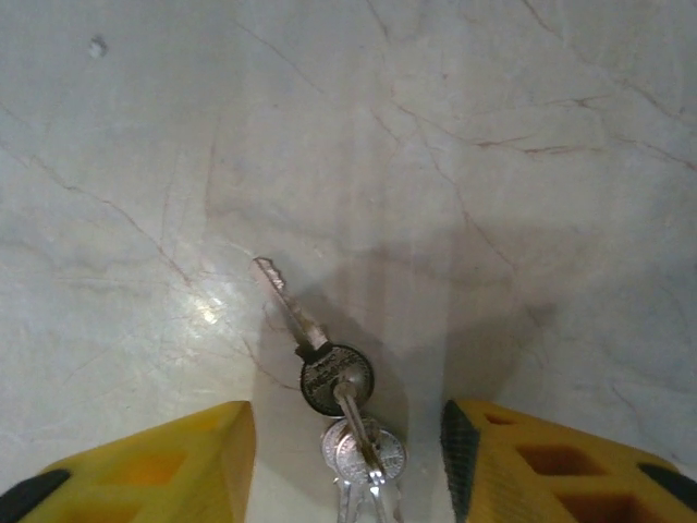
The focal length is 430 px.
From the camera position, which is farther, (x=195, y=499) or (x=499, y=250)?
(x=499, y=250)

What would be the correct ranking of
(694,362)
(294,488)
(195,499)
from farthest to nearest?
(294,488) → (694,362) → (195,499)

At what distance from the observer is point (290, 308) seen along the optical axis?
95 millimetres

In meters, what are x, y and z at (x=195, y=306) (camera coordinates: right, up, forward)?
(-0.034, -0.010, 0.099)

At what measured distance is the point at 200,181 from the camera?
9.4 centimetres

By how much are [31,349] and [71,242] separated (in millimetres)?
32

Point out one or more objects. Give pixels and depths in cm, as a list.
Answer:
- key (316, 347): 9.6 cm

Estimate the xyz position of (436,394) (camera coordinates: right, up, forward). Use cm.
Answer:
(2.0, -2.9, 9.3)

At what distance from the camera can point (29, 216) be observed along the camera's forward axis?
0.102 m

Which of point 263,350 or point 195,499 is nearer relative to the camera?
point 195,499

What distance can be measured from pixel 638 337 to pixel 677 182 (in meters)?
0.030

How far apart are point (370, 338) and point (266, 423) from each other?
3.4 cm

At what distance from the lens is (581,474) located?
0.223ft

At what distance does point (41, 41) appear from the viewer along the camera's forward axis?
0.308ft

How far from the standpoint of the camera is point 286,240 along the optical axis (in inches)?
3.65

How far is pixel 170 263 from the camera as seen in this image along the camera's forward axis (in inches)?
3.87

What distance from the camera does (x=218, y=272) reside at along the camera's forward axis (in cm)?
9.7

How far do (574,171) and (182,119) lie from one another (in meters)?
0.081
